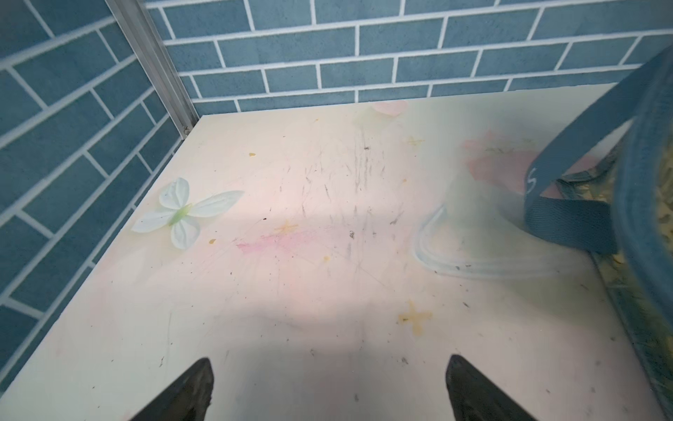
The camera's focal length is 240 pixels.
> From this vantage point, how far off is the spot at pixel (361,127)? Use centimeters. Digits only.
33.2
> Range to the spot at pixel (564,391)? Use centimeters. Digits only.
13.8
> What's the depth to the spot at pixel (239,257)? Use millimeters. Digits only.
214
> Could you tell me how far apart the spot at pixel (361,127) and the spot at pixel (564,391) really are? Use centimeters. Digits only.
30.7
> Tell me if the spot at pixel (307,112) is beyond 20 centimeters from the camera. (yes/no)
Yes
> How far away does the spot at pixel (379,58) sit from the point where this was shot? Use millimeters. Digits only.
363
